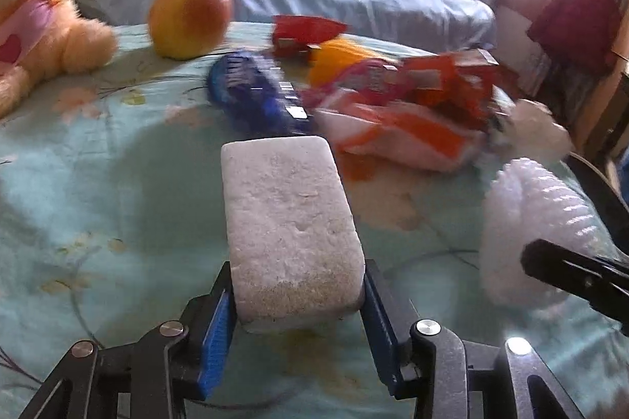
Operator: open gripper how much for the white foam block, in cm? A rough figure will do. Answer in JSON.
Robot: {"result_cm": 4}
Operator: How far is the white foam block from me, looking through this camera, in cm? A rough figure will do. Answer in JSON.
Robot: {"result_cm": 9}
Operator: Report the point-to-point distance between the apple at pixel <188, 20> and the white foam block at pixel <296, 254>. (Unit: cm) A rough figure will do. Answer in JSON.
Robot: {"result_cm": 21}
